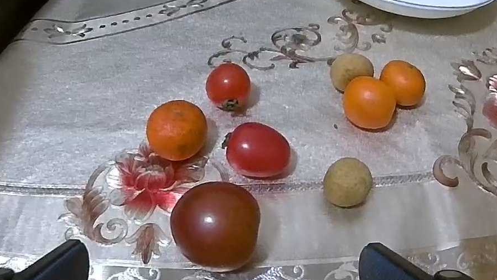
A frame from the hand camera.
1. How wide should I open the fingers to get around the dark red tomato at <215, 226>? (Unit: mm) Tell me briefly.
Roughly 40mm.
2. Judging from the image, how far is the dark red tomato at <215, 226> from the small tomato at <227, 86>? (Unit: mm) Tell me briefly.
They're about 101mm apart.
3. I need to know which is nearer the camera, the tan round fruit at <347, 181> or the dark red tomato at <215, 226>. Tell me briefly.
Closer: the dark red tomato
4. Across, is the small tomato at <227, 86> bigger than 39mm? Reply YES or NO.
NO
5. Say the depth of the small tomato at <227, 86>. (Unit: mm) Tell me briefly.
Estimated at 246mm.
